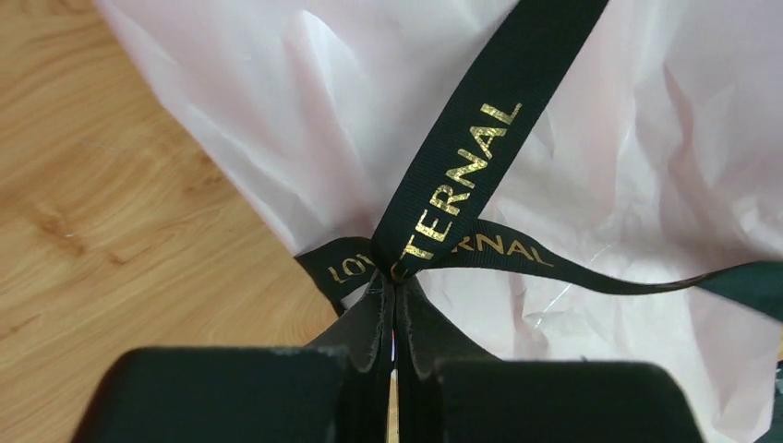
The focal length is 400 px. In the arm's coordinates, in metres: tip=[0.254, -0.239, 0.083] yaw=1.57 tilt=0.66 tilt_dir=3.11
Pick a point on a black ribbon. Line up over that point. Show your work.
Black ribbon: at (430, 235)
Spot straight below the gripper: (391, 227)
Offset right in the picture ≈ 0.010 m
Offset up in the picture ≈ 0.019 m
Picture right, in the arm's axes = (cos(yaw), sin(yaw)) = (cos(1.57), sin(1.57)) = (0.001, 1.000)
Picture up, in the arm's axes = (-sin(yaw), cos(yaw)) = (-1.000, 0.001)
Move = offset right × picture right + offset up × picture up = 0.010 × (0.001, 1.000) + 0.019 × (-1.000, 0.001) = (-0.019, 0.010) m
Goal = tip + move = (0.254, -0.239) + (-0.019, 0.010) = (0.235, -0.229) m
Length of the move = √((-0.019)² + 0.010²) = 0.021 m
Lined up already (within 0.02 m)? 0.021 ≥ 0.02, so no
